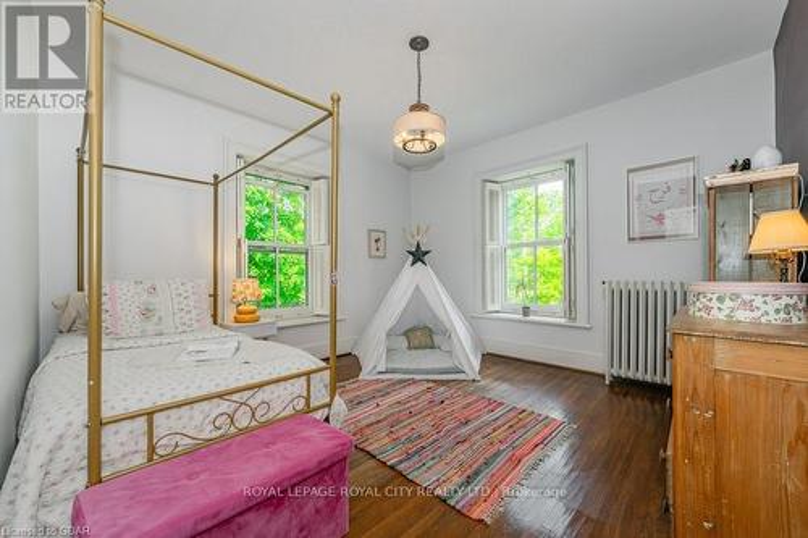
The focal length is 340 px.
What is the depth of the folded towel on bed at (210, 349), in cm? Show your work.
Edge pixels: (181, 354), (239, 348)
Actual size ≈ 30.4 cm
Apparent size = √((239 − 181)² + (354 − 348)²) = 58 px
Depth = focal length × actual size ÷ apparent size = 340 × 30.4 ÷ 58 = 178.2 cm
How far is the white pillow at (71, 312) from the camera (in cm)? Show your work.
Edge pixels: (69, 293), (69, 332)
Actual size ≈ 25.9 cm
Apparent size = 332 − 293 = 39 px
Depth = focal length × actual size ÷ apparent size = 340 × 25.9 ÷ 39 = 225.8 cm
